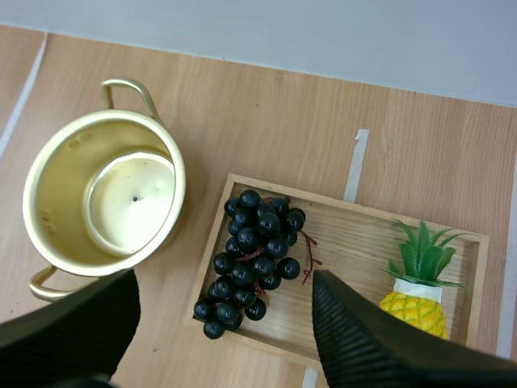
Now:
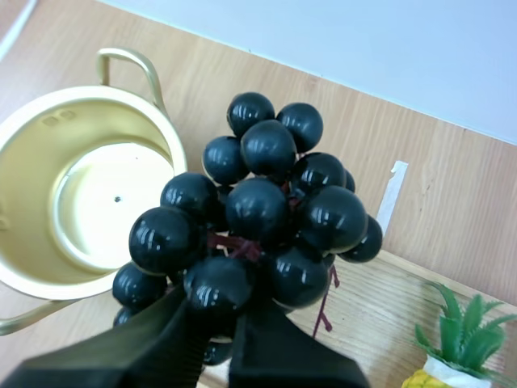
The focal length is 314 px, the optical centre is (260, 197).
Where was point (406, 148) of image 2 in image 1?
[366, 117]
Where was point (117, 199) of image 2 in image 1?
[135, 199]
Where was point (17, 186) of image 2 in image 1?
[57, 199]
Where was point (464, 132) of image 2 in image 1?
[414, 94]
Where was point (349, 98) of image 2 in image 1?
[312, 83]
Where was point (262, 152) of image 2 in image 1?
moved
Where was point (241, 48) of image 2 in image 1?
[216, 58]
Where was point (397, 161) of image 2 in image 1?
[360, 129]
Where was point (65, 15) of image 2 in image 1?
[69, 57]
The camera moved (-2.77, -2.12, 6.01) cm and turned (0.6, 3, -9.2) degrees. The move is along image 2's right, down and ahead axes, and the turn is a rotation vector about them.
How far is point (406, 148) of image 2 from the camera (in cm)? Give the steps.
In image 1: (366, 117)
Lens distortion: small
Corrected for the turn = (366, 117) rotated by (-0.6, -3, 9.2) degrees = (359, 138)
Disparity in x = 359 - 406 = -47 px
Pixels from centre = 359 - 260 = 99 px
Depth = (focal length · move right - pixels from centre · move ahead) / disparity = (314 · (-2.77) - 99 · 6.01) / (-47) = (-869.78 - 594.99) / (-47) = -1464.77 / (-47) = 31.2 cm
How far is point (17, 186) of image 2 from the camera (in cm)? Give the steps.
In image 1: (57, 199)
Lens distortion: small
Corrected for the turn = (57, 199) rotated by (-0.6, -3, 9.2) degrees = (35, 167)
Disparity in y = 167 - 186 = -19 px
Pixels from centre = 167 - 197 = -30 px
Depth = (focal length · move down - pixels from centre · move ahead) / disparity = (314 · (-2.12) - (-30) · 6.01) / (-19) = (-665.68 - (-180.3)) / (-19) = -485.38 / (-19) = 25.5 cm
